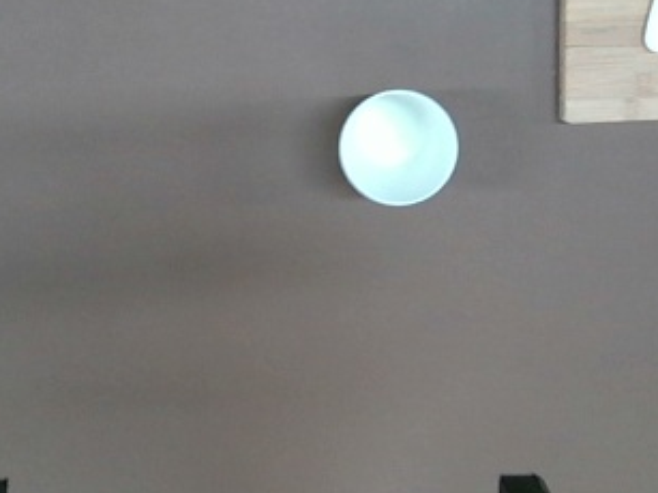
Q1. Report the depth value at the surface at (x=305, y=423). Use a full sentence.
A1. Relative to the camera, the surface at (x=305, y=423) sits at a depth of 0.685 m.

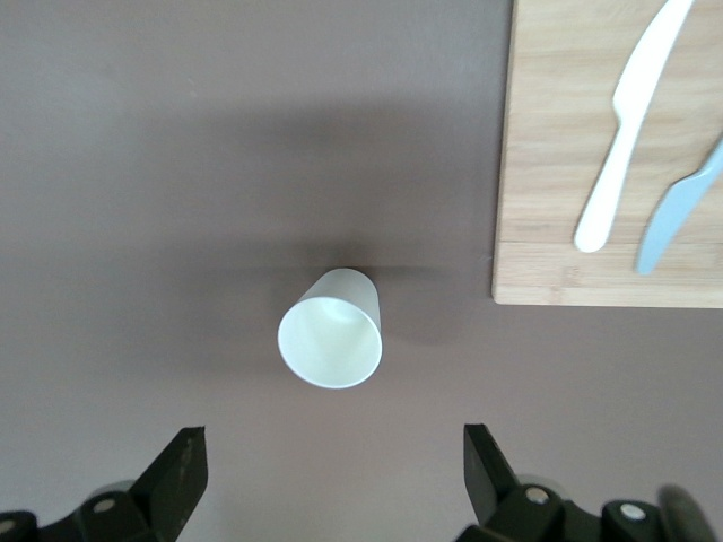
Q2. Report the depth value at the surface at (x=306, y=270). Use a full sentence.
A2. Relative to the camera, the surface at (x=306, y=270) sits at a depth of 0.385 m.

